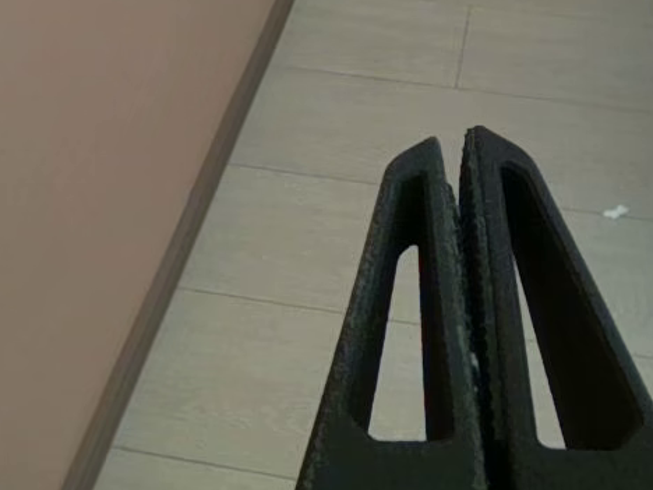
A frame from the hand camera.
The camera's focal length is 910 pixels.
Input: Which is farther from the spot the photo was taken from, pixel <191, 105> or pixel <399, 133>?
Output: pixel <399, 133>
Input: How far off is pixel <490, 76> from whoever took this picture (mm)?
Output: approximately 1252 millimetres
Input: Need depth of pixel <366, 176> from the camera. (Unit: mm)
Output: approximately 1130 millimetres
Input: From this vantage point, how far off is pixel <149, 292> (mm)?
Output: approximately 958 millimetres
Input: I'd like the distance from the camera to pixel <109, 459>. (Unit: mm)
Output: approximately 890 millimetres
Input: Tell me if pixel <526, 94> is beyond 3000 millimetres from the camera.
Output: no
